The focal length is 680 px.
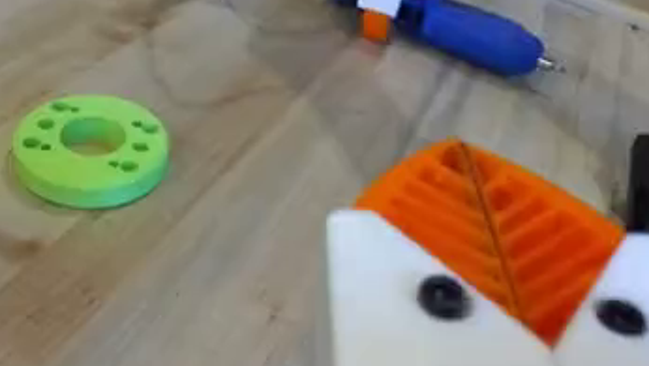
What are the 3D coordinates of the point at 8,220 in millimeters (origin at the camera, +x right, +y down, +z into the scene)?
(-174, 21, 370)

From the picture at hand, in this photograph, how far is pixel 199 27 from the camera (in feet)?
1.870

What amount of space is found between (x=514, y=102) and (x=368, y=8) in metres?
0.149

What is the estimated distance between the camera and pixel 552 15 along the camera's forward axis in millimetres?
744

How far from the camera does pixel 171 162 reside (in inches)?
17.08

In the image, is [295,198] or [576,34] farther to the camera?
[576,34]

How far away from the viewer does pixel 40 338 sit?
0.321 m

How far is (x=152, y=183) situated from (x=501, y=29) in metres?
0.340

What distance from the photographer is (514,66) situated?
1.953ft

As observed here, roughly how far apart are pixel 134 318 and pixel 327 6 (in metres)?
0.403

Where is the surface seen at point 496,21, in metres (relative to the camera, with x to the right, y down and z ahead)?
(0.149, -0.140, 0.593)

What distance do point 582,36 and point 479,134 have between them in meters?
0.264

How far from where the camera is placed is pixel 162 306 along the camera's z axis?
13.76 inches

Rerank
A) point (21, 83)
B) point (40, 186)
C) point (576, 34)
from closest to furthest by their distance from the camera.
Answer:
point (40, 186) < point (21, 83) < point (576, 34)

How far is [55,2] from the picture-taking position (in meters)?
0.551

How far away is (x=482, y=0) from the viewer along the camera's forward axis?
73.8 cm

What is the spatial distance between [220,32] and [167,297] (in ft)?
0.942

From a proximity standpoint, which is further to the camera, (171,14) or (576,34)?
(576,34)

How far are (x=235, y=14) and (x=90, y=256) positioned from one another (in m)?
0.308

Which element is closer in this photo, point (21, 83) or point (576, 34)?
point (21, 83)

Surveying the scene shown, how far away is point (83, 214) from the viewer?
38.3 centimetres

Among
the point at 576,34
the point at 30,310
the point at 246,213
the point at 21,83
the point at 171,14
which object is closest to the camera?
the point at 30,310

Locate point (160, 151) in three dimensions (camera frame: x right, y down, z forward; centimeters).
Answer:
(-10.0, -1.9, 41.1)
